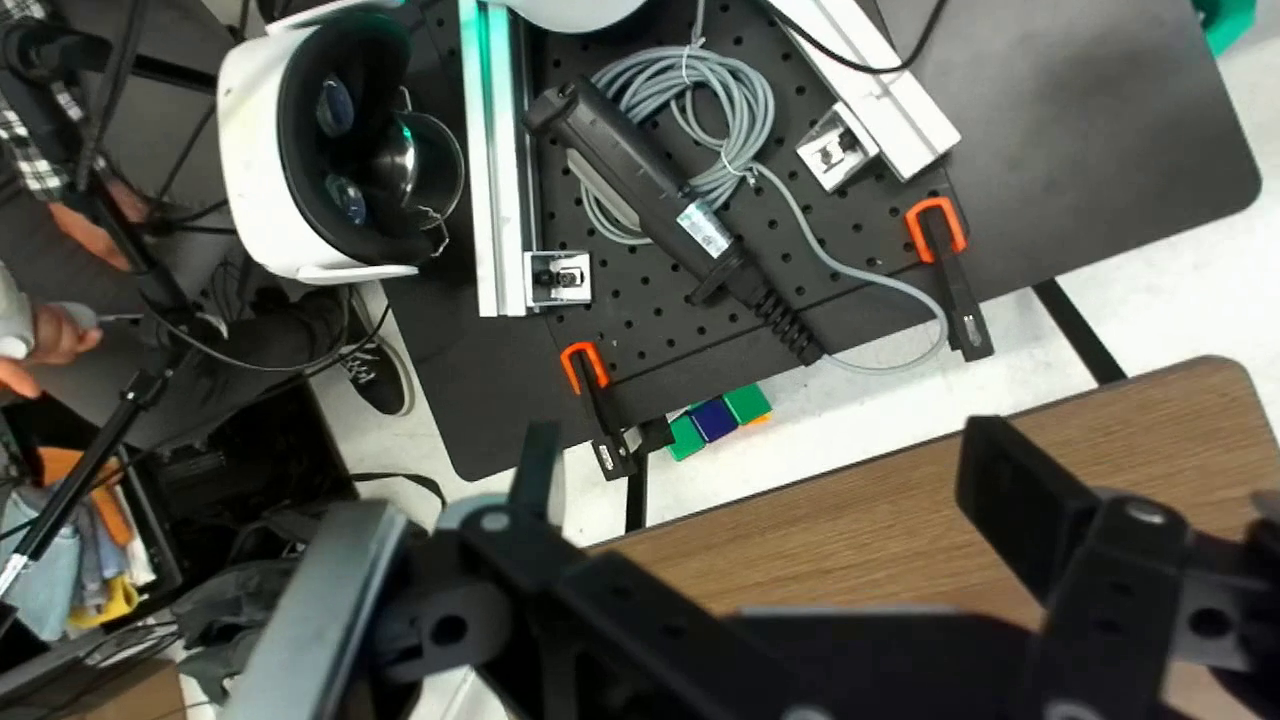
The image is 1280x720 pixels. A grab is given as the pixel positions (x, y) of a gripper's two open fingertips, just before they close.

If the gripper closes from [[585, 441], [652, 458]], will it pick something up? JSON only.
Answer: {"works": true}

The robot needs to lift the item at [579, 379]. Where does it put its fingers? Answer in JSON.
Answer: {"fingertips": [[573, 413], [640, 400]]}

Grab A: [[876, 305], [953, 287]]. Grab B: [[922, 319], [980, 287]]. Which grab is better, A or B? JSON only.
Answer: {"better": "B", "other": "finger_hits_object"}

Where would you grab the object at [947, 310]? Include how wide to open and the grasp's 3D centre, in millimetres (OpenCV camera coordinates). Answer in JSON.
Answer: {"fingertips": [[904, 309], [982, 285]], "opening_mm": 51, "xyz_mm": [205, -44, 497]}

